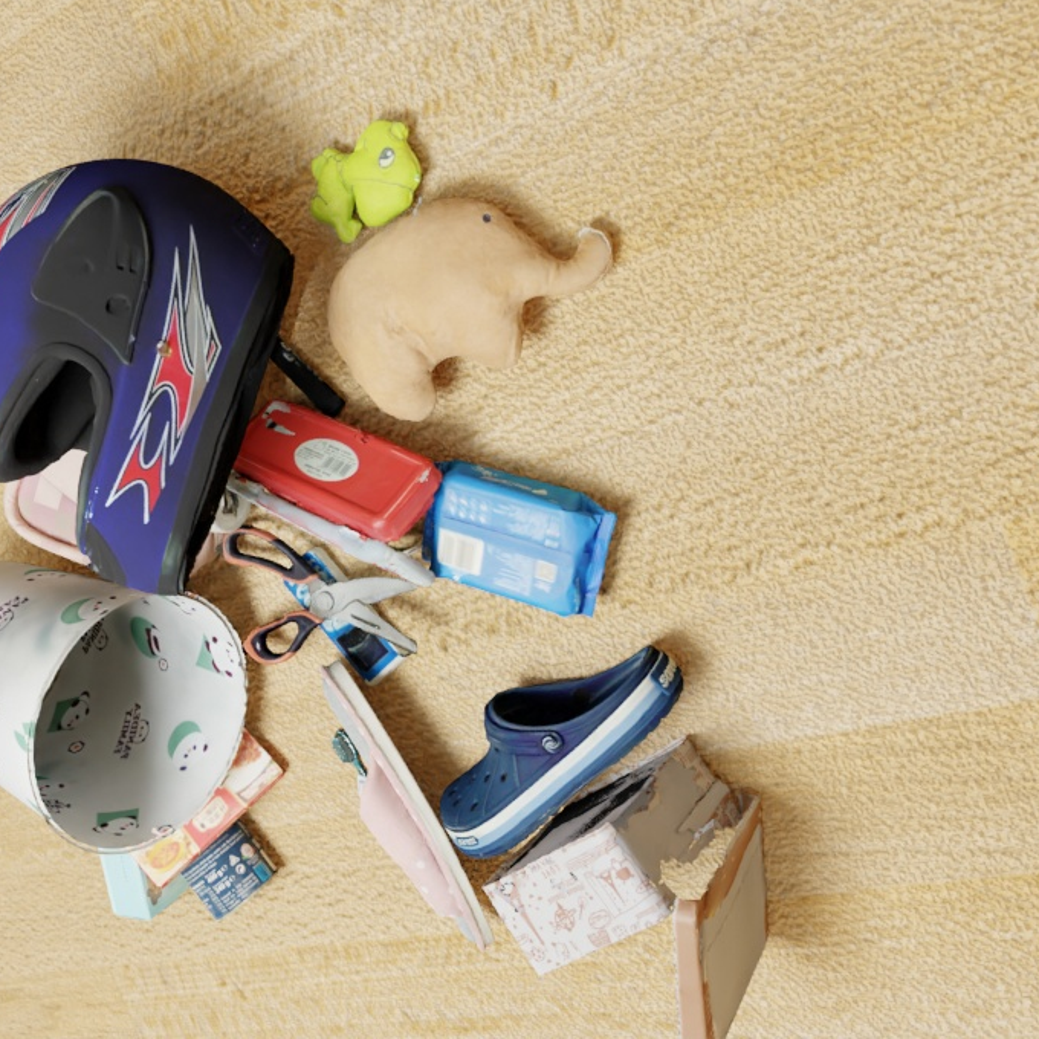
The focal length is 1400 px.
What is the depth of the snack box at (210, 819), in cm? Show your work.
Edge pixels: (143, 874), (267, 750)
Real span ≈ 16.0 cm
Span in the image = √((267 - 143)² + (874 - 750)²) = 175 px
Distance from the camera = focal length × real span / span in the image = 1400 × 16.0 / 175 = 128.0 cm
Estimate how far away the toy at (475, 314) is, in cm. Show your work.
Edge pixels: (354, 381), (601, 229)
Real span ≈ 21.4 cm
Span in the image = √((601 - 354)² + (381 - 229)²) = 290 px
Distance from the camera = focal length × real span / span in the image = 1400 × 21.4 / 290 = 103.3 cm
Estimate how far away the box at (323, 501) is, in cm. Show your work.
Edge pixels: (229, 486), (431, 572)
Real span ≈ 17.8 cm
Span in the image = √((431 - 229)² + (572 - 486)²) = 220 px
Distance from the camera = focal length × real span / span in the image = 1400 × 17.8 / 220 = 113.3 cm
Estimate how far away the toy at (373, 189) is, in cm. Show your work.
Edge pixels: (312, 213), (415, 152)
Real span ≈ 9.1 cm
Span in the image = √((415 - 312)² + (213 - 152)²) = 120 px
Distance from the camera = focal length × real span / span in the image = 1400 × 9.1 / 120 = 106.2 cm
